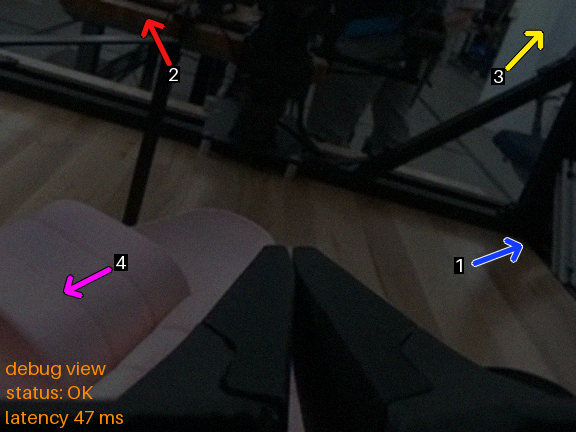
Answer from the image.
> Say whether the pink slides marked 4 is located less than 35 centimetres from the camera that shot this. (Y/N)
Y.
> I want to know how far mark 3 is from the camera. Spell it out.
Three hundred sixty-six centimetres.
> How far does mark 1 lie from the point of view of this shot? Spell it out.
Seventy-eight centimetres.
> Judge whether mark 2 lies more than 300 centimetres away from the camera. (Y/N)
N.
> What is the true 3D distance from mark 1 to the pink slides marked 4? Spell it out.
Sixty-five centimetres.
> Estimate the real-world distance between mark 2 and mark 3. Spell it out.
Two hundred seventy-five centimetres.
